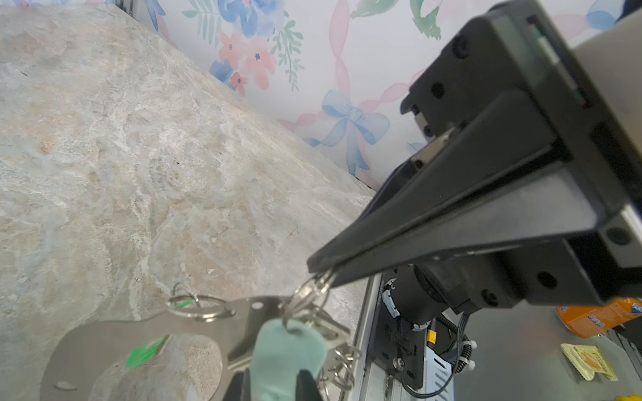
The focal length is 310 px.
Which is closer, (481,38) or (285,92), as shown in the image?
(481,38)

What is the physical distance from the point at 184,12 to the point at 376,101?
1.477ft

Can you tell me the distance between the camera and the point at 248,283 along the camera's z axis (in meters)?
0.353

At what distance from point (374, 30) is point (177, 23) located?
0.431m

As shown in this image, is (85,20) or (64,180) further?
(85,20)

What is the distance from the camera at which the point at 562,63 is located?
0.115 meters

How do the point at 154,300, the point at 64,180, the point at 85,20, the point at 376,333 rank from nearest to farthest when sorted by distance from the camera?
the point at 154,300 < the point at 64,180 < the point at 376,333 < the point at 85,20

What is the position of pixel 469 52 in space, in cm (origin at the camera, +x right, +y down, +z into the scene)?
(5.1, -4.9, 12.2)

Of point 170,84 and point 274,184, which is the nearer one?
point 274,184

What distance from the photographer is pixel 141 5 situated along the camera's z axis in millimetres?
669

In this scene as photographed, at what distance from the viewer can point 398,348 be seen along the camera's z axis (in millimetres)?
398

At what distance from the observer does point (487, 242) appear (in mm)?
101

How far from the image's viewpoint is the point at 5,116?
0.321 meters

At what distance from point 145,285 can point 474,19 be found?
0.314 metres

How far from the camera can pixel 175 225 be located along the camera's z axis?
351 millimetres

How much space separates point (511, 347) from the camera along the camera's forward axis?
0.529 metres

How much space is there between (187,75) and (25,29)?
0.252 meters

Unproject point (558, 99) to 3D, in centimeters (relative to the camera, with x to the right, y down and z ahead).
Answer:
(7.1, -2.9, 10.9)

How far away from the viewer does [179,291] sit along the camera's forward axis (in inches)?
11.90

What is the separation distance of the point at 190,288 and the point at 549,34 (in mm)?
318

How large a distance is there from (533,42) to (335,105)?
56.1cm

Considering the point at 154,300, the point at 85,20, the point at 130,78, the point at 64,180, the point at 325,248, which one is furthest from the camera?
the point at 85,20

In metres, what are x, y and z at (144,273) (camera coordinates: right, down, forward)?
(-0.180, 0.070, 0.294)
